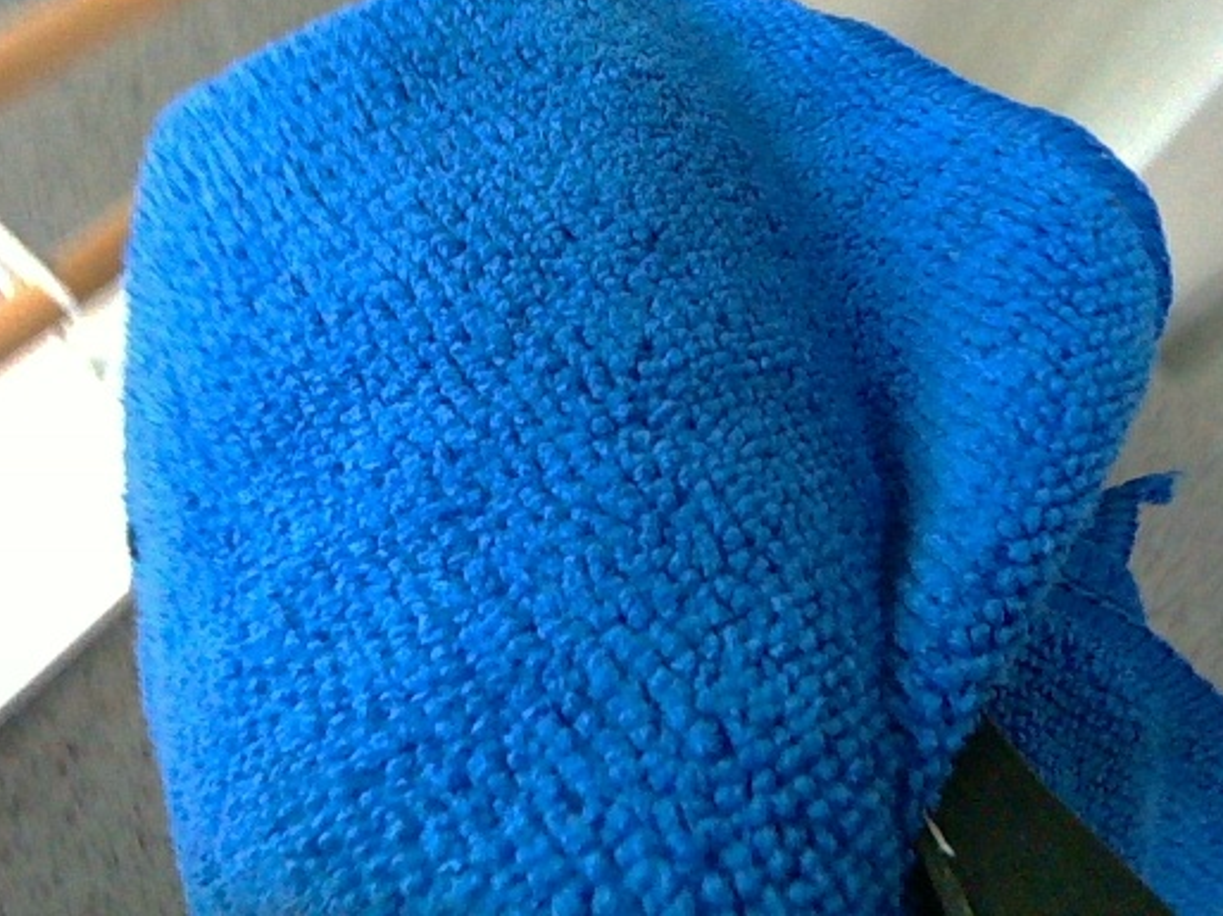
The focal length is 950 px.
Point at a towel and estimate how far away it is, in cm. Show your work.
Position in the image: (641, 362)
Edges: (127, 434), (1124, 434)
Apparent size = 1124 − 127 = 997 px
Actual size ≈ 7.9 cm
Depth = focal length × actual size ÷ apparent size = 950 × 7.9 ÷ 997 = 7.5 cm
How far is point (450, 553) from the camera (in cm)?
6.4
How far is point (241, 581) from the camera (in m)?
0.067
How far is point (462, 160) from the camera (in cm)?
7.6
